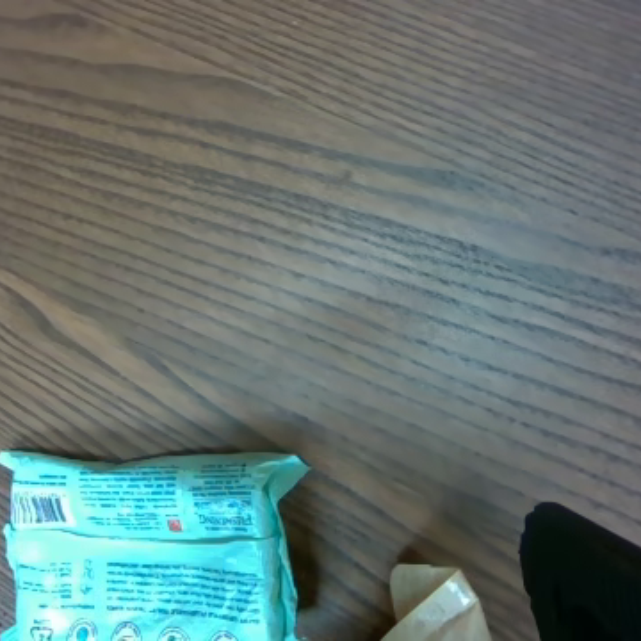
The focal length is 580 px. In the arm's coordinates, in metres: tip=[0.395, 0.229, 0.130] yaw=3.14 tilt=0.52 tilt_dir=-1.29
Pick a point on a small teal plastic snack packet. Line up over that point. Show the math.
Small teal plastic snack packet: at (146, 540)
Going straight down, the gripper lands at: (302, 428)
Gap right in the image ≈ -0.055 m
Gap up in the image ≈ -0.040 m
Image right, in the arm's axes = (cos(yaw), sin(yaw)) = (cos(3.14), sin(3.14)) = (-1.000, 0.002)
Image up, in the arm's axes = (-sin(yaw), cos(yaw)) = (-0.002, -1.000)
Move = gap right × image right + gap up × image up = -0.055 × (-1.000, 0.002) + (-0.040) × (-0.002, -1.000) = (0.055, 0.040) m
Goal = tip + move = (0.395, 0.229) + (0.055, 0.040) = (0.450, 0.269) m
Length of the move = √(0.055² + 0.040²) = 0.068 m
Already lined up (within 0.02 m)? 0.068 ≥ 0.02, so no
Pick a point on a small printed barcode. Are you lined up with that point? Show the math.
Small printed barcode: at (40, 508)
Going straight down, the gripper lands at: (302, 428)
Gap right in the image ≈ -0.102 m
Gap up in the image ≈ -0.032 m
Image right, in the arm's axes = (cos(yaw), sin(yaw)) = (cos(3.14), sin(3.14)) = (-1.000, 0.002)
Image up, in the arm's axes = (-sin(yaw), cos(yaw)) = (-0.002, -1.000)
Move = gap right × image right + gap up × image up = -0.102 × (-1.000, 0.002) + (-0.032) × (-0.002, -1.000) = (0.102, 0.032) m
Goal = tip + move = (0.395, 0.229) + (0.102, 0.032) = (0.497, 0.261) m
Length of the move = √(0.102² + 0.032²) = 0.107 m
Lined up (within 0.02 m)? 0.107 ≥ 0.02, so no
